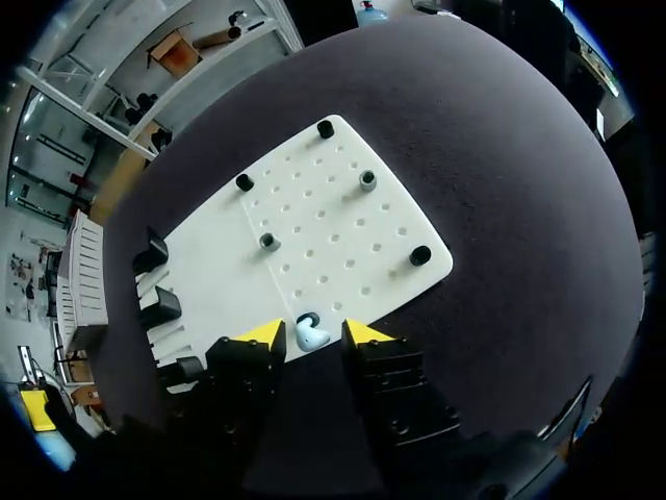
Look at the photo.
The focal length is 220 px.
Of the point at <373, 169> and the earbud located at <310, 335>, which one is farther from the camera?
the point at <373, 169>

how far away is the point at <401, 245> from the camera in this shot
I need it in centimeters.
13.5 cm

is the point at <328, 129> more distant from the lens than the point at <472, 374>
yes

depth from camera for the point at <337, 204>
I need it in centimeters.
15.3 cm

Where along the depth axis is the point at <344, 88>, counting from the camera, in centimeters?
18.8 cm

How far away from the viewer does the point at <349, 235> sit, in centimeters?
14.6 cm

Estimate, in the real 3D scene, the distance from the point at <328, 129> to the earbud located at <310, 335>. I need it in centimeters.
15.1 cm

